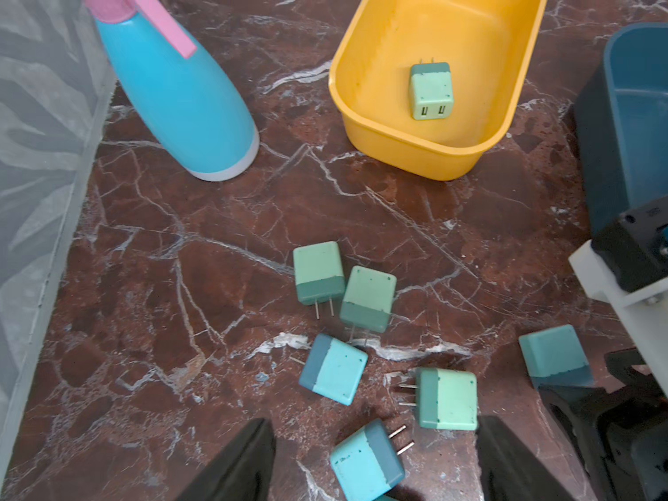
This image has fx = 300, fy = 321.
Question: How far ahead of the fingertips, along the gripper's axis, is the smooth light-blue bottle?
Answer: About 7.6 inches

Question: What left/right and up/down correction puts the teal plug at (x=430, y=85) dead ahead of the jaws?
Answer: Right 2.3 inches and up 4.0 inches

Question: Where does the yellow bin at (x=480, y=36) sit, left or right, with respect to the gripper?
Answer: Right

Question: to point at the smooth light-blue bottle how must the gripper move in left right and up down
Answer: Left 5.6 inches and up 3.6 inches

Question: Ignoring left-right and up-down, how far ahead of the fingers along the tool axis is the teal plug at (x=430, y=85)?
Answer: About 11.1 inches

